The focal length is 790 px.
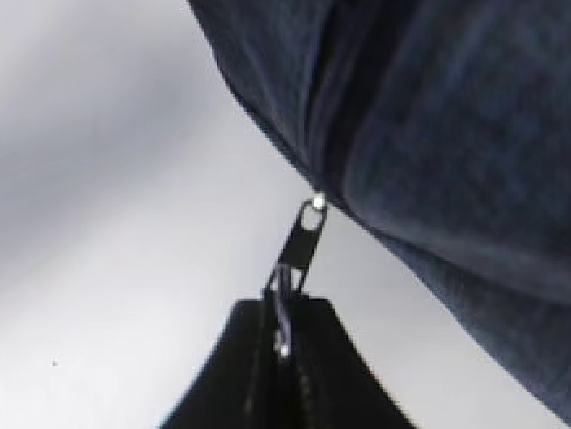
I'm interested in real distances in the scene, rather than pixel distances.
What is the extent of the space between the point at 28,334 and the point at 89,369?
0.03 m

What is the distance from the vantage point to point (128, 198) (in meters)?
0.28

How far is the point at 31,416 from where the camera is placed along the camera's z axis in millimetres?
263

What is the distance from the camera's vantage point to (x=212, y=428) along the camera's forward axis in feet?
0.27

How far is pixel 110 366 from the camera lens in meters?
0.26

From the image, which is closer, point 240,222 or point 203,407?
point 203,407

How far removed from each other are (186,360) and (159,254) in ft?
0.12

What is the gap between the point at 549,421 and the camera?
0.22 m

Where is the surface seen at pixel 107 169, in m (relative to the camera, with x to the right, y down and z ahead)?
(-0.064, -0.016, 0.287)

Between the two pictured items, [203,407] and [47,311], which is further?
[47,311]

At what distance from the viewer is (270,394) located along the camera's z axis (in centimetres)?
9.3

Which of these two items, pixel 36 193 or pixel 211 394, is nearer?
pixel 211 394

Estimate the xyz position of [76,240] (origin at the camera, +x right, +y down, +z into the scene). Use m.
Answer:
(-0.073, 0.009, 0.277)

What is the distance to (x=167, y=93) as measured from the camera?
0.29 metres

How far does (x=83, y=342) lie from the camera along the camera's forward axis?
0.871ft

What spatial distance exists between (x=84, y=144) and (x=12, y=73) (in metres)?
0.05

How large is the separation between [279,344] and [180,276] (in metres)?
0.17

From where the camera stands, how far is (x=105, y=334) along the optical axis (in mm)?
264

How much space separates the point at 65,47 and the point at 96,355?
4.82 inches

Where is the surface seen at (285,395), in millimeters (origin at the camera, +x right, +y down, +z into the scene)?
(0, 23, 101)

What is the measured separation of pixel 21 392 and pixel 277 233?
10.0 cm
